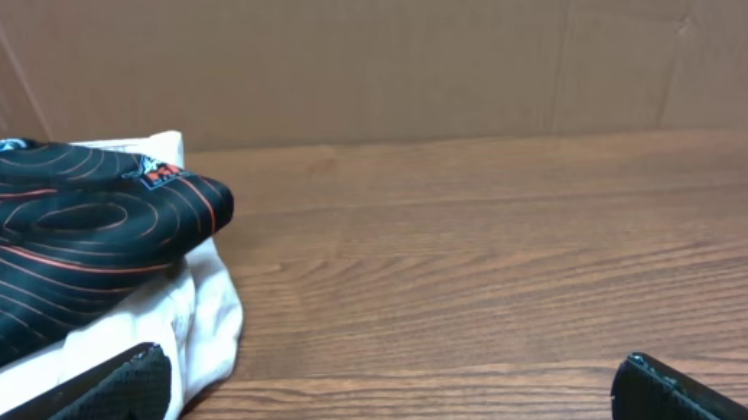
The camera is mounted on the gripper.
Measured at the fingertips, my distance to the fabric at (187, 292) is 25 centimetres.
